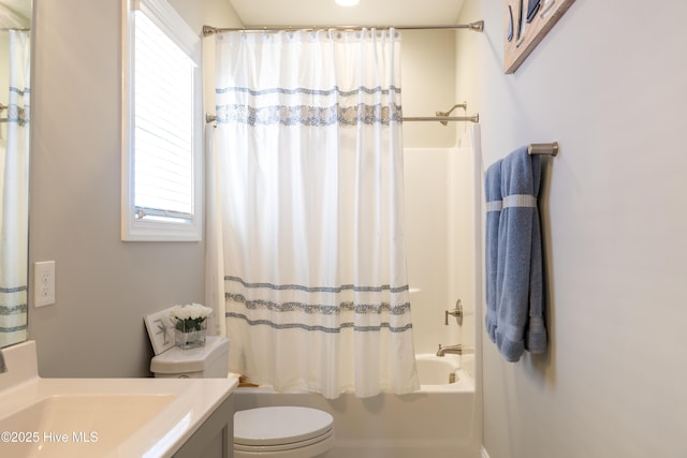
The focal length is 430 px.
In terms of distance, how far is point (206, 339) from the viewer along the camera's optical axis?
1.86m

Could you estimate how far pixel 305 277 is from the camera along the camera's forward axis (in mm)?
2182

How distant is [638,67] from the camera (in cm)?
86

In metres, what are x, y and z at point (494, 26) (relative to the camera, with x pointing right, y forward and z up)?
(0.70, 1.98, 0.94)

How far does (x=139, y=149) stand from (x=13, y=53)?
0.60 metres

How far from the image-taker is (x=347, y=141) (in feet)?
7.24

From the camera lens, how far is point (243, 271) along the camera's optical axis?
7.30 feet

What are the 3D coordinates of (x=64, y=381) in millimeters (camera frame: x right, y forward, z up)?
(-690, 1062, -377)

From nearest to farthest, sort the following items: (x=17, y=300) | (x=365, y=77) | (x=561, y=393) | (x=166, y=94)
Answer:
(x=17, y=300) < (x=561, y=393) < (x=166, y=94) < (x=365, y=77)

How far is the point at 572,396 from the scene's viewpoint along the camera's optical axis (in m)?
1.19

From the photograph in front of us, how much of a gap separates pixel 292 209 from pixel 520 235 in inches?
47.0

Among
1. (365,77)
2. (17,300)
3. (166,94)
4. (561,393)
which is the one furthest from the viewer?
(365,77)

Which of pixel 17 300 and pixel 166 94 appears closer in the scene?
pixel 17 300

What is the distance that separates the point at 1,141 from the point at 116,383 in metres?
0.63

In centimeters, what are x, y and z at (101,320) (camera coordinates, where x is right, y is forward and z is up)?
(-77, 137, -29)

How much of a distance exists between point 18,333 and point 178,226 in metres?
0.92

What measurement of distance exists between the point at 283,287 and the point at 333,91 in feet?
3.40

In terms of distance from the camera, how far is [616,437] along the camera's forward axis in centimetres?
97

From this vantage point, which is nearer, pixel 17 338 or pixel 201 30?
pixel 17 338

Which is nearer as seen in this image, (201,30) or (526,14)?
(526,14)

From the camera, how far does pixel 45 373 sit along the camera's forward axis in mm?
1129

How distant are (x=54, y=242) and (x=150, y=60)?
90cm

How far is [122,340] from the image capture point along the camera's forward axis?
4.89ft
